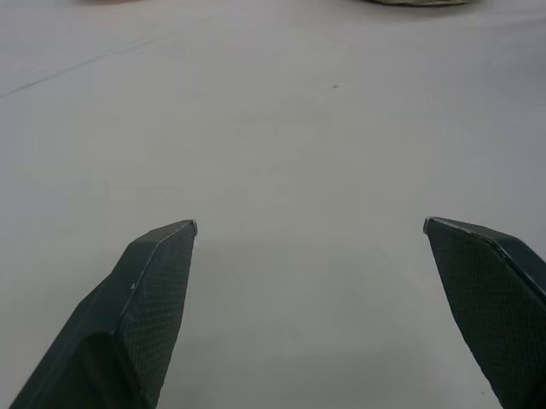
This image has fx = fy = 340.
Range to point (513, 343)? approximately 6.6 cm
Could you tell me how far apart point (513, 343) and point (497, 360) really are? approximately 0.7 cm
Report the depth value at point (150, 244). approximately 7.2 cm
Depth to point (460, 237), please. approximately 8.4 cm
Tell me how far into the scene point (516, 308) sits, measured from the camera. approximately 6.4 cm
What distance separates point (497, 360) from the camera? approximately 7.0 cm
